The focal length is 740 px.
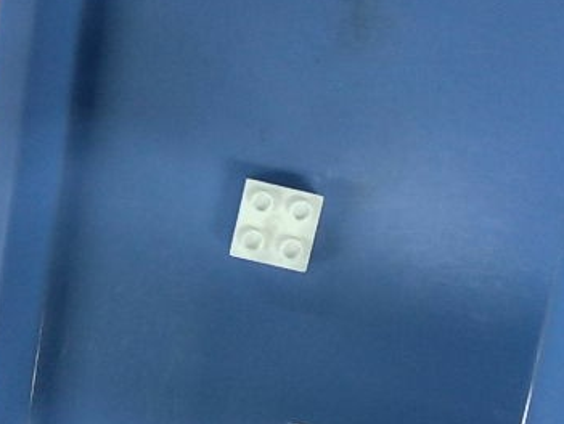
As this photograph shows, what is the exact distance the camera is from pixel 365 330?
14.06 inches

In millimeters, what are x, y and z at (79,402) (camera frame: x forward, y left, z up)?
(352, 97, -91)

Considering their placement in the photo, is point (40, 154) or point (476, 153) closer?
point (40, 154)

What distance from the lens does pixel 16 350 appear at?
0.329m

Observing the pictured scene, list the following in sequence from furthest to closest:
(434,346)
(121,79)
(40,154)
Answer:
1. (434,346)
2. (121,79)
3. (40,154)

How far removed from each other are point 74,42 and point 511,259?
0.224 metres

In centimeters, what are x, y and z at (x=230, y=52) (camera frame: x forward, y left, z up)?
(34.2, 2.4, 7.3)

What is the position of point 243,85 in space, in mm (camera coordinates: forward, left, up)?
(343, 18, 58)

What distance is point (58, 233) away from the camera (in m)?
0.332

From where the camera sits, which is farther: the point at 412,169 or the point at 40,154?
the point at 412,169

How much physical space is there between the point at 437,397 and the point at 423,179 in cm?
10.8

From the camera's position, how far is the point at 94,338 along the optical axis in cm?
35.2

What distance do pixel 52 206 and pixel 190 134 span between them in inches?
2.77

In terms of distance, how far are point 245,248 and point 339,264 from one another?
0.050 meters

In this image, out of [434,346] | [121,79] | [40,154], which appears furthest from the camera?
[434,346]

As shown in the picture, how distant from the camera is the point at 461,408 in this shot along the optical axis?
36.5 cm

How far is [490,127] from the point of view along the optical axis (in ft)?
1.155

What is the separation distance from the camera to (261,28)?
341 mm

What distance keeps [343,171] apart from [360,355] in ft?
0.295

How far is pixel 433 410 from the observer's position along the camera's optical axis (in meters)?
0.365

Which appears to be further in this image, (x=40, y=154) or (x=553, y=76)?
(x=553, y=76)

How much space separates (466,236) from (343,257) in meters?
0.060

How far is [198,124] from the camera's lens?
1.129ft
